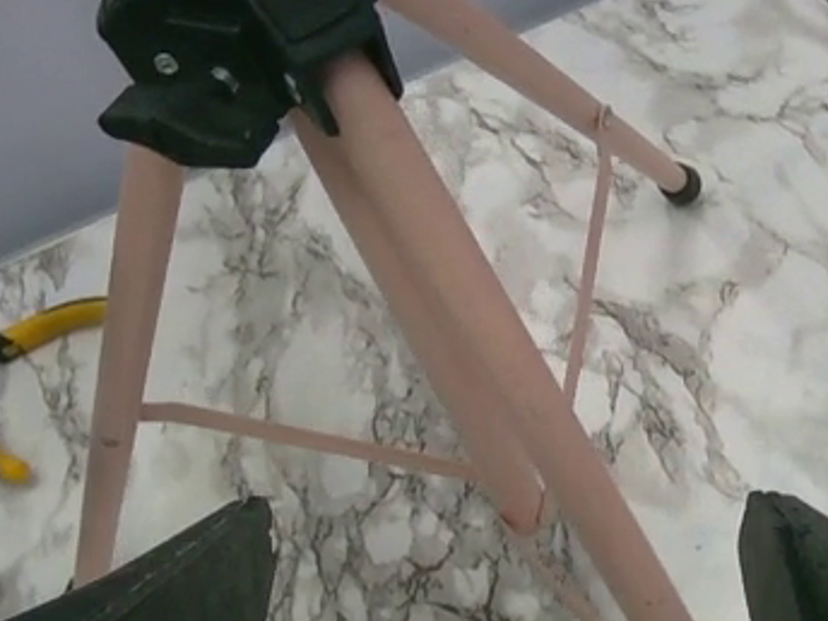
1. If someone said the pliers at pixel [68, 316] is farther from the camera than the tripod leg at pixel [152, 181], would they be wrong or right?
right
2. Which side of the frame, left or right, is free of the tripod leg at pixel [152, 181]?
right
